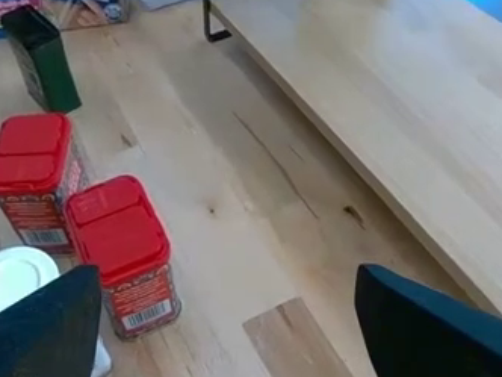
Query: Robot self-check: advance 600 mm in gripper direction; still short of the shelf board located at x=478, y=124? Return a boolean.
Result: False
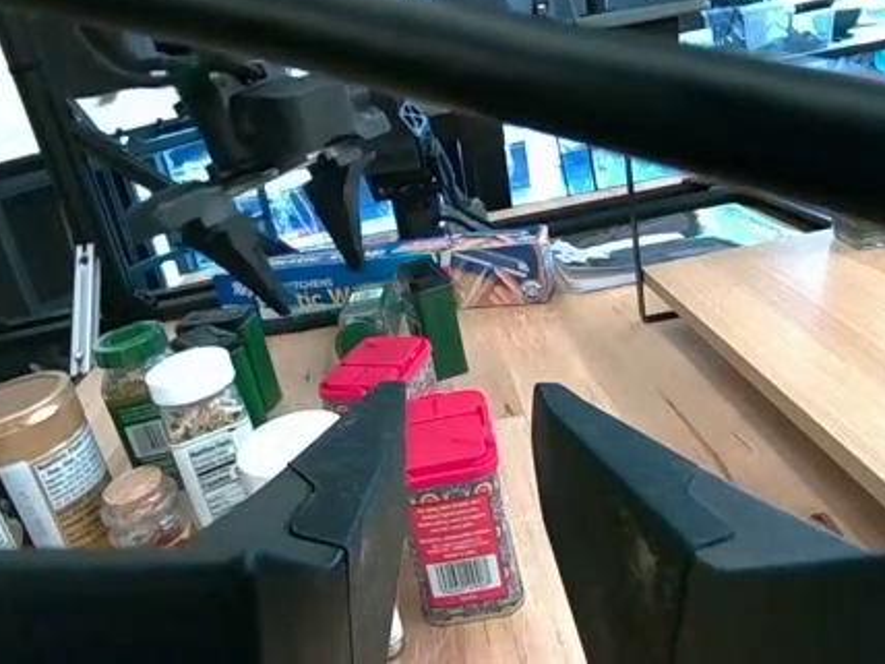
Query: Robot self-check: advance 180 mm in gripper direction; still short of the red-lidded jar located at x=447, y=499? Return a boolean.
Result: False
